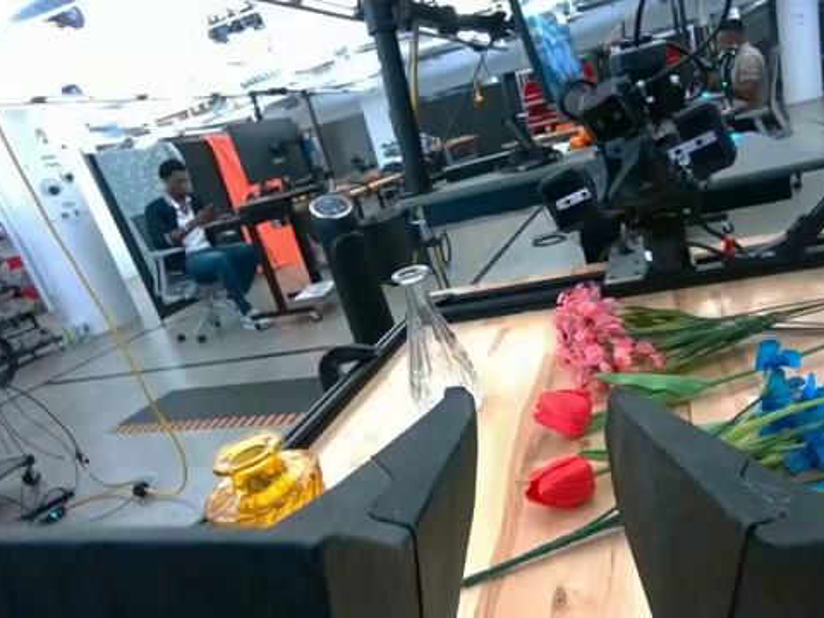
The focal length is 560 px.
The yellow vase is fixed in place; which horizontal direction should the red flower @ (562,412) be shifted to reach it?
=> Left.
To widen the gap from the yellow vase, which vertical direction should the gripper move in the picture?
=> Up.
